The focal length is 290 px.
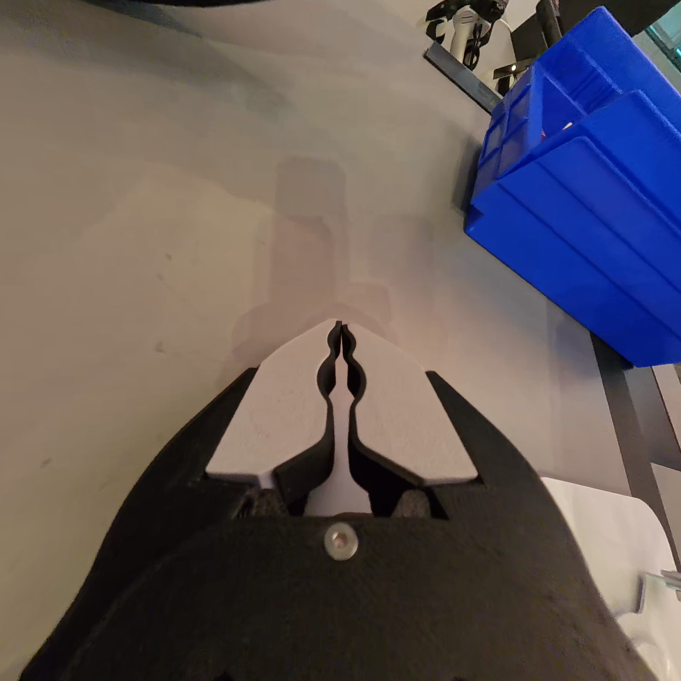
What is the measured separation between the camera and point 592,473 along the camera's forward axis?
0.229 m

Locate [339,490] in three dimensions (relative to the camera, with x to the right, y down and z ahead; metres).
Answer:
(-0.001, 0.075, 0.143)

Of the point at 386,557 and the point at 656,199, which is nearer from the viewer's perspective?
the point at 386,557

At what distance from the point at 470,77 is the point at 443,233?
1.110ft

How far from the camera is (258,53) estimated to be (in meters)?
0.234

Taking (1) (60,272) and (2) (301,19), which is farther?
(2) (301,19)

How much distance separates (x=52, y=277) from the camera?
0.123 metres

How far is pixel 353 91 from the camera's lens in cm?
27.5

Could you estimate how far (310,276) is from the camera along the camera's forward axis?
0.181 metres

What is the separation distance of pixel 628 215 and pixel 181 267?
299 mm

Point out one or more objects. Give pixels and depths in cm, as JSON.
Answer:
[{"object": "bin", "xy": [589, 227], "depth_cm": 22.3}, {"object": "grey tabletop", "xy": [147, 258], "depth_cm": 14.2}]

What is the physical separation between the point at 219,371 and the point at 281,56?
28.0cm

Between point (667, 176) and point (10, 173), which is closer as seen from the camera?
point (10, 173)

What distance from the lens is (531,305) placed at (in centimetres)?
27.9

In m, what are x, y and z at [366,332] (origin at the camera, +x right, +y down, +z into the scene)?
(0.011, -0.003, 0.117)

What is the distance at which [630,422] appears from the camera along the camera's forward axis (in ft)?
0.920

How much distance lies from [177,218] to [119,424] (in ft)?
0.357

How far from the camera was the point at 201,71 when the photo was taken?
20.1 centimetres
